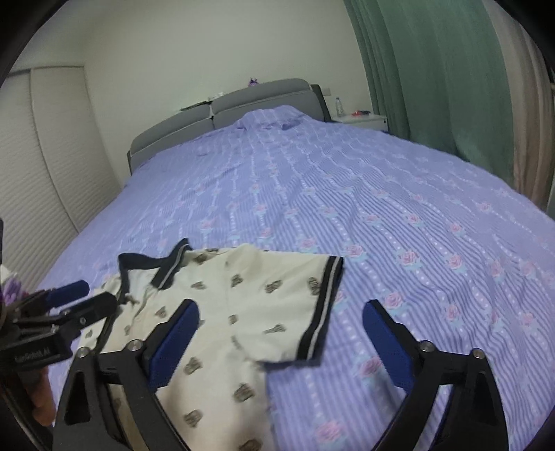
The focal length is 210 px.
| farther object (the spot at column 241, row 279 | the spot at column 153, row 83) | The spot at column 153, row 83 |
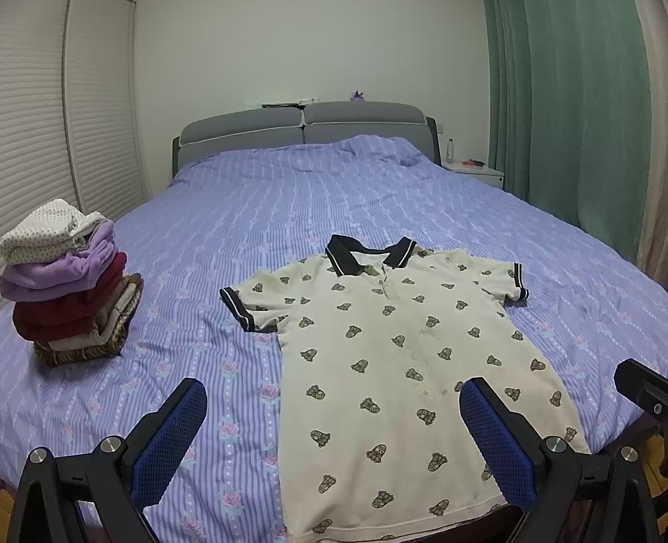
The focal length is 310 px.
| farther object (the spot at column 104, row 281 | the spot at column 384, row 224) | The spot at column 384, row 224 |
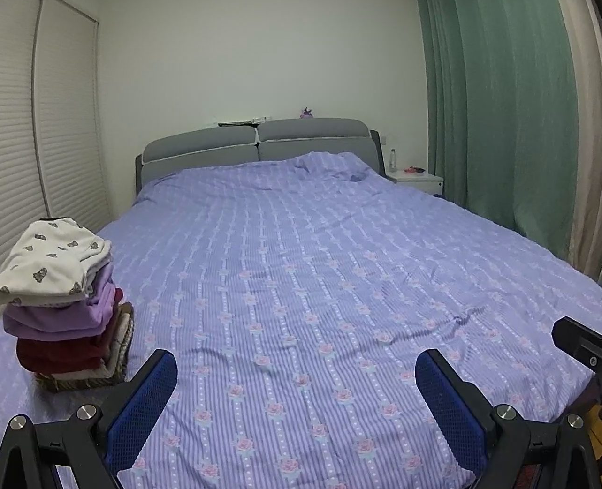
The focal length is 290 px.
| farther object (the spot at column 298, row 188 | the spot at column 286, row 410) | The spot at column 298, row 188 |
